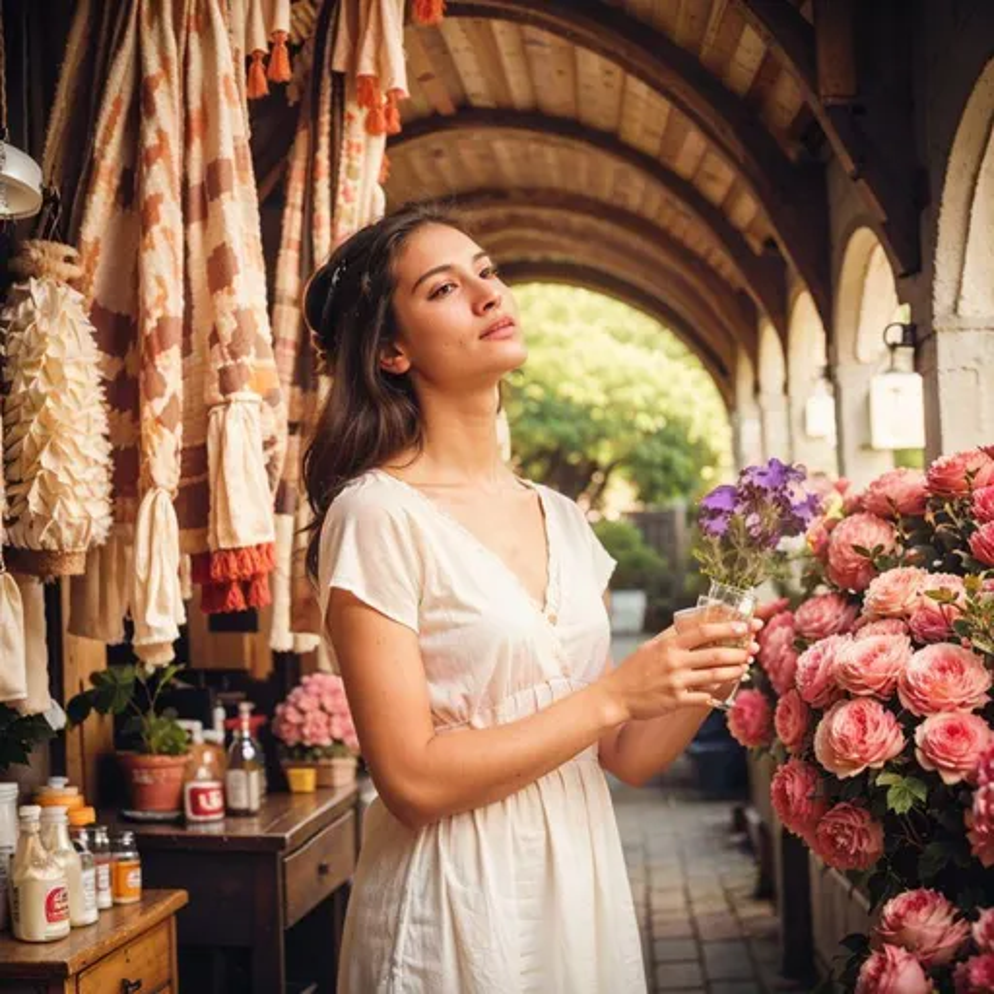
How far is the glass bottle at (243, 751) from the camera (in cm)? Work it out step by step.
Endpoints: (245, 702), (245, 814)
Physical span ≈ 32.1 cm
Span in pixels = 814 - 702 = 112 px
Focal length ≈ 1410 px
Depth = focal length * physical span / span in pixels = 1410 * 32.1 / 112 = 404.1 cm
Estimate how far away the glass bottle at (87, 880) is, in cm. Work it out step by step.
Endpoints: (79, 825), (93, 922)
Physical span ≈ 18.8 cm
Span in pixels = sqrt((93 - 79)^2 + (922 - 825)^2) = 98 px
Depth = focal length * physical span / span in pixels = 1410 * 18.8 / 98 = 270.5 cm
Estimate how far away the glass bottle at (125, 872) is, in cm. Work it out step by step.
Endpoints: (125, 830), (128, 903)
Physical span ≈ 15.2 cm
Span in pixels = sqrt((128 - 125)^2 + (903 - 830)^2) = 73 px
Depth = focal length * physical span / span in pixels = 1410 * 15.2 / 73 = 293.6 cm
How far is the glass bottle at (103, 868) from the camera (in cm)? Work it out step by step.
Endpoints: (99, 824), (107, 908)
Physical span ≈ 17.2 cm
Span in pixels = sqrt((107 - 99)^2 + (908 - 824)^2) = 84 px
Depth = focal length * physical span / span in pixels = 1410 * 17.2 / 84 = 288.7 cm
